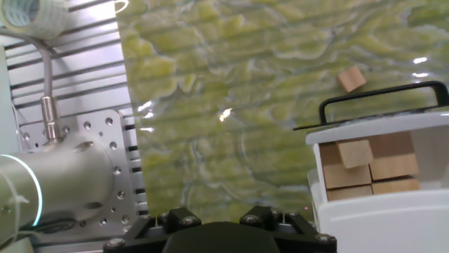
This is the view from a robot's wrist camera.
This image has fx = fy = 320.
<question>distance camera the black bar handle
Use centimeters.</question>
<answer>34.3 centimeters.</answer>
<question>the block seen at <356, 154> how wide
Use centimeters.</question>
<answer>3.1 centimeters.</answer>
